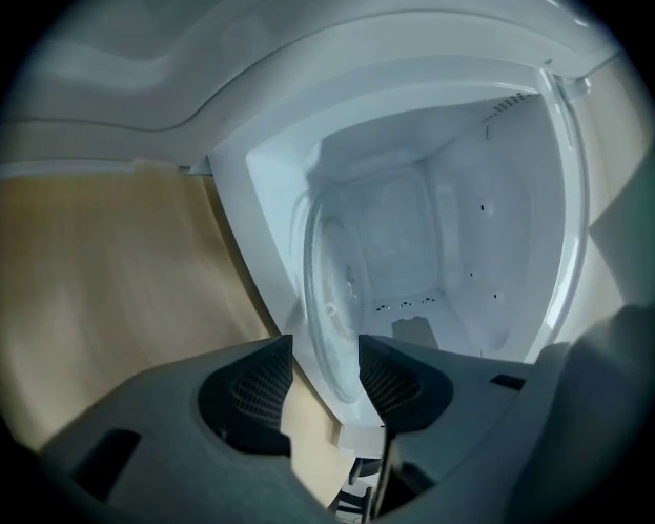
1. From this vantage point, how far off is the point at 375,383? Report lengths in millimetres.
78 mm
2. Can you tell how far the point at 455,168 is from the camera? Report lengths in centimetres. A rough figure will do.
17 cm
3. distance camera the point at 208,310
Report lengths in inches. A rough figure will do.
3 in
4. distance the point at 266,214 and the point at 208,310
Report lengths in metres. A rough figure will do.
0.07 m
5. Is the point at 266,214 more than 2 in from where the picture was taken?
Yes
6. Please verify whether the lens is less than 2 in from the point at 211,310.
No
